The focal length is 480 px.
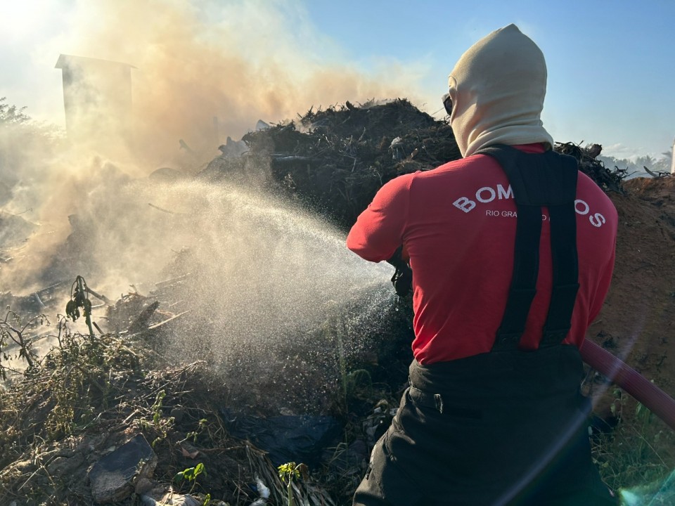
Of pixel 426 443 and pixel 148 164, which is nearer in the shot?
pixel 426 443

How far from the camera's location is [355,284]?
203 inches

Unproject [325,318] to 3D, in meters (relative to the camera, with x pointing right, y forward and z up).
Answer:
(-0.12, 4.74, -0.64)

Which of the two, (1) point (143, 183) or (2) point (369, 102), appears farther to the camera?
(1) point (143, 183)

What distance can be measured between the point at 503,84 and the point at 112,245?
10895mm

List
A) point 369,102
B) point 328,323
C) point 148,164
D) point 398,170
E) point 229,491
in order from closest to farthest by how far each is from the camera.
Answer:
point 229,491, point 328,323, point 398,170, point 369,102, point 148,164

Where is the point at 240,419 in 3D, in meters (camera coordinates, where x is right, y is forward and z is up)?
(-0.74, 3.68, -1.29)

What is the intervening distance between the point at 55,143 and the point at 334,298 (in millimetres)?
21127

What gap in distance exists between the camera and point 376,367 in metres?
4.42

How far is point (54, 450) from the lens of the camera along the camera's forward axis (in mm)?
3203

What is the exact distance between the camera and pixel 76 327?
24.6ft

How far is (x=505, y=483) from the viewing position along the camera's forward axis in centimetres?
170

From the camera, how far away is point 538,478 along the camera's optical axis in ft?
5.62

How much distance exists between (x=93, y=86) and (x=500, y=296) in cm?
2208

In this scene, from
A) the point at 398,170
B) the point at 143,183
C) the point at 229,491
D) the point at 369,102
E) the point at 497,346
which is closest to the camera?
the point at 497,346

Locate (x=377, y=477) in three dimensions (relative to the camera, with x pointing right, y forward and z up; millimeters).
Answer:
(156, 1874, -881)

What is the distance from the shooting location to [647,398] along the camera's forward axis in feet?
6.72

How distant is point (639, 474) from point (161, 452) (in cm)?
317

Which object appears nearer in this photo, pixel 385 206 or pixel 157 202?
pixel 385 206

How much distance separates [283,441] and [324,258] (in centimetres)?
249

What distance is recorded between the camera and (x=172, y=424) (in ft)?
11.4

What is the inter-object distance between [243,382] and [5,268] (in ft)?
35.1

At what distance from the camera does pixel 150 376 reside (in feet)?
13.3
